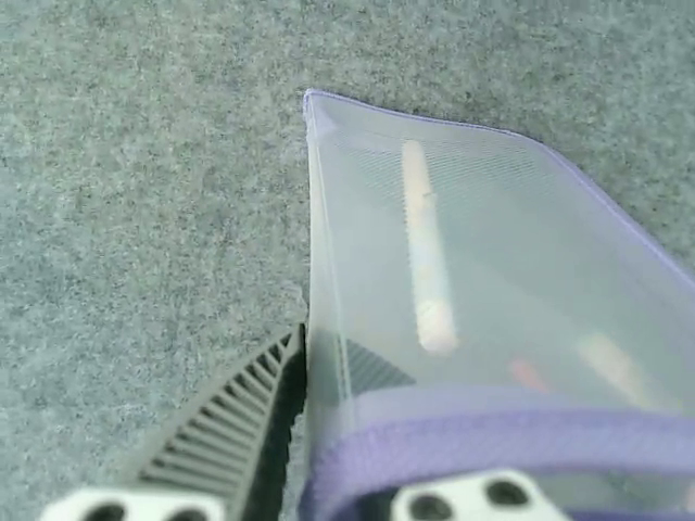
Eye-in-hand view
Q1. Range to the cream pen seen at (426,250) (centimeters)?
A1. approx. 24.2cm

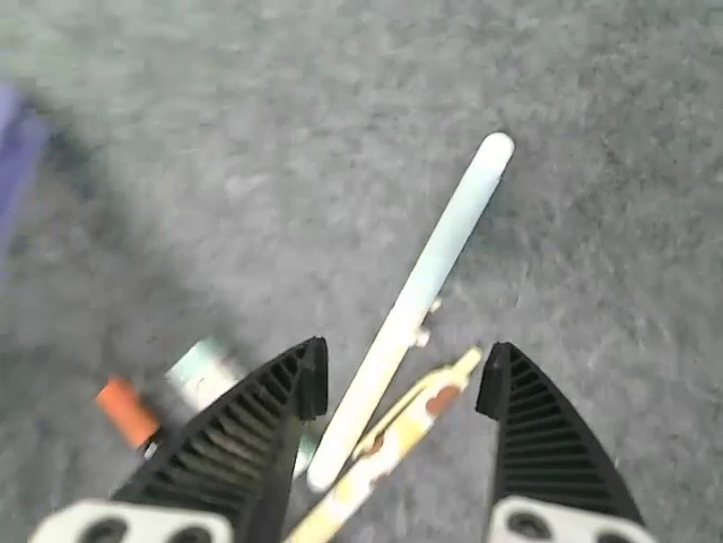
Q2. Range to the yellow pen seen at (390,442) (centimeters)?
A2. approx. 18.4cm

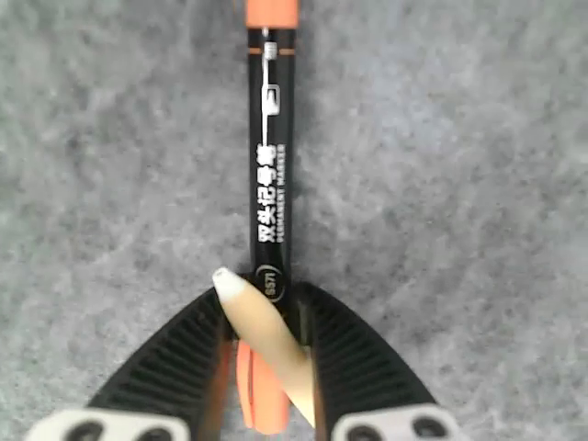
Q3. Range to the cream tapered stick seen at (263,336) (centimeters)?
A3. approx. 10.6cm

